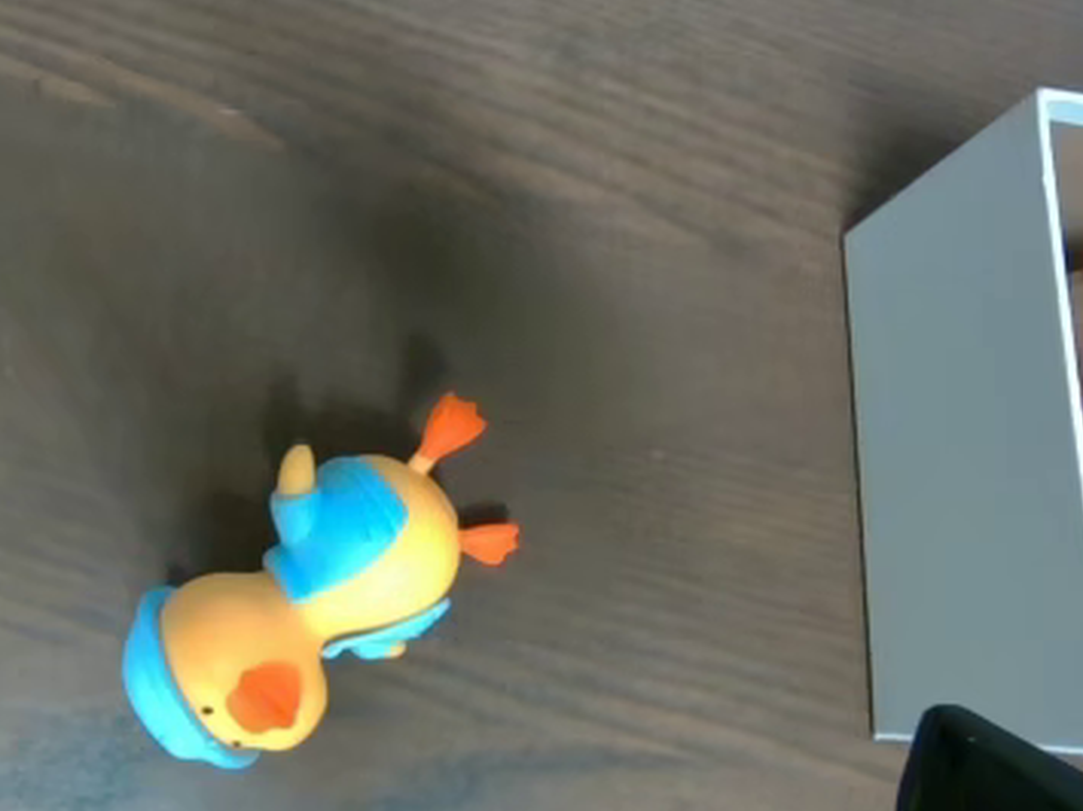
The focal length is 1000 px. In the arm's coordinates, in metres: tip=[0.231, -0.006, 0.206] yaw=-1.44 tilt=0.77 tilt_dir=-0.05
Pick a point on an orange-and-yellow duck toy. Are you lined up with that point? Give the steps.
Orange-and-yellow duck toy: at (236, 635)
Spot straight below the gripper: (295, 729)
Offset right in the image ≈ -0.017 m
Offset up in the image ≈ 0.023 m
Image right, in the arm's axes = (cos(yaw), sin(yaw)) = (cos(-1.44), sin(-1.44)) = (0.130, -0.991)
Image up, in the arm's axes = (-sin(yaw), cos(yaw)) = (0.991, 0.130)
Move = offset right × image right + offset up × image up = -0.017 × (0.130, -0.991) + 0.023 × (0.991, 0.130) = (0.021, 0.020) m
Target = tip + move = (0.231, -0.006) + (0.021, 0.020) = (0.252, 0.014) m
Distance to move = √(0.021² + 0.020²) = 0.029 m
Lined up (within 0.02 m)? 0.029 ≥ 0.02, so no
